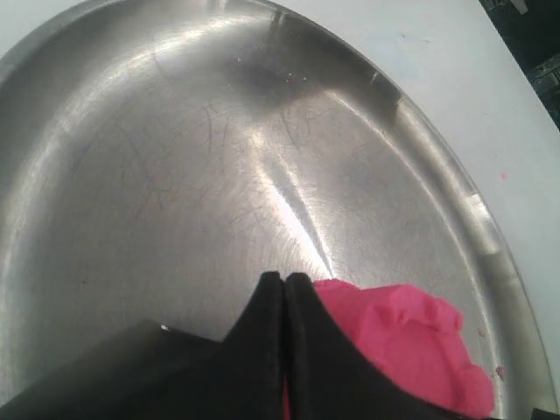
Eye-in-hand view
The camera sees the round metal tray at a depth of 14 cm.
